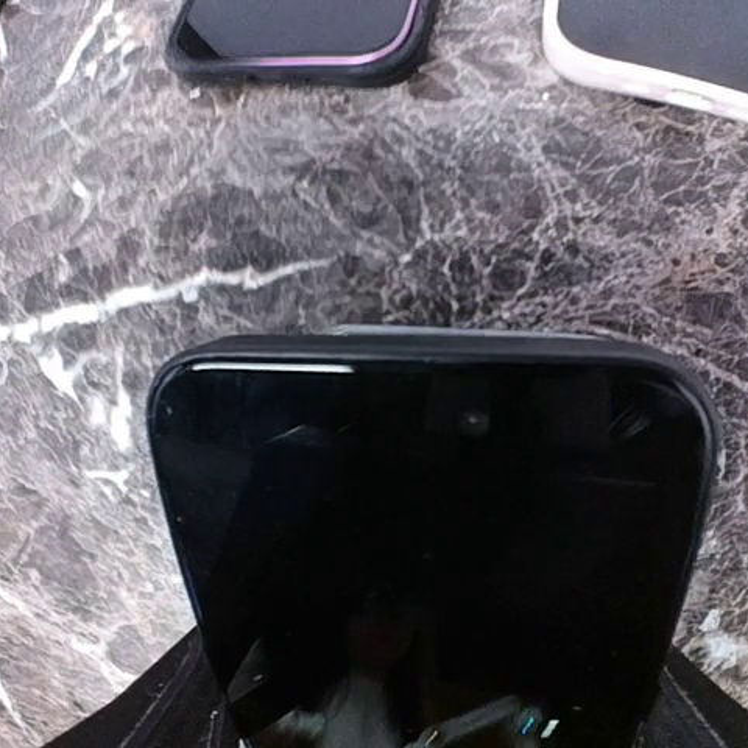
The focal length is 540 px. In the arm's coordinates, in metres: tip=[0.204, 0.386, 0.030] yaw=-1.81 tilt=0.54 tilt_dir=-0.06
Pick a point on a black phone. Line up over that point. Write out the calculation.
Black phone: at (343, 42)
Where the gripper would land: (422, 646)
Error right in the picture ≈ -0.018 m
Error up in the picture ≈ 0.134 m
Picture right, in the arm's axes = (cos(yaw), sin(yaw)) = (cos(-1.81), sin(-1.81)) = (-0.237, -0.972)
Picture up, in the arm's axes = (-sin(yaw), cos(yaw)) = (0.972, -0.237)
Move = error right * picture right + error up * picture up = -0.018 * (-0.237, -0.972) + 0.134 * (0.972, -0.237) = (0.135, -0.014) m
Goal = tip + move = (0.204, 0.386) + (0.135, -0.014) = (0.339, 0.372) m
Distance to move = sqrt(0.135^2 + (-0.014)^2) = 0.136 m
Lined up to begin with (within 0.02 m)? 0.136 >= 0.02, so no
